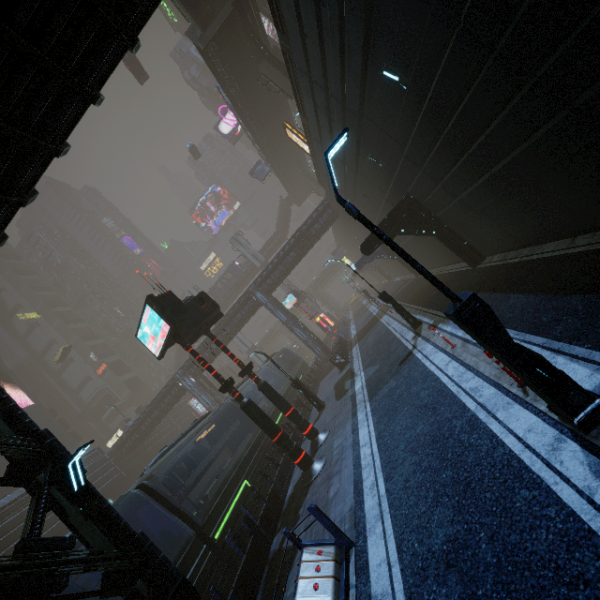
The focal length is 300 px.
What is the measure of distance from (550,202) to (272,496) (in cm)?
1392

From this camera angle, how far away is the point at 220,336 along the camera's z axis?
3453 cm

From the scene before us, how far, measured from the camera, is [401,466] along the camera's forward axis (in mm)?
7391

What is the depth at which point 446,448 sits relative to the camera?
6.52m

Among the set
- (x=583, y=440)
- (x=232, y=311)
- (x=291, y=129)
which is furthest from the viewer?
(x=232, y=311)

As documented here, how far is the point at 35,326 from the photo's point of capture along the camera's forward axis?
69062 mm

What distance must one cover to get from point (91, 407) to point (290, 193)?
2537 inches

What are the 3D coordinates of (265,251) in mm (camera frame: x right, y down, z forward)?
(-6705, -9460, 58781)

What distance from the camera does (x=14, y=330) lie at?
228 feet

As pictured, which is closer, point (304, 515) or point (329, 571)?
point (329, 571)

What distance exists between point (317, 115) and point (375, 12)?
8.20m

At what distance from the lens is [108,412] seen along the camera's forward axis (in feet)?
218

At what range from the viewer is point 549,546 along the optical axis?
12.0 ft

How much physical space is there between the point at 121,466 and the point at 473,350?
42.3 metres

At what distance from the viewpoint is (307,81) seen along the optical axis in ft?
42.9

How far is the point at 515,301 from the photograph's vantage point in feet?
29.3

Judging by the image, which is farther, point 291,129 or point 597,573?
point 291,129

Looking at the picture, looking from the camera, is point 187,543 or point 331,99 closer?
point 187,543

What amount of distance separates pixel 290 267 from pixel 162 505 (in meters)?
25.8

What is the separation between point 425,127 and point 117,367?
3220 inches

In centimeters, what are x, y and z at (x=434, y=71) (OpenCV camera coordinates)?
(356, -603, 793)

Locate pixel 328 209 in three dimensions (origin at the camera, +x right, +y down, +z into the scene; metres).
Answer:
(3.05, -9.65, 32.00)

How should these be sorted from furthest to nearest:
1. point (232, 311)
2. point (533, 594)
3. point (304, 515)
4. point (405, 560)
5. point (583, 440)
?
point (232, 311) → point (304, 515) → point (405, 560) → point (583, 440) → point (533, 594)
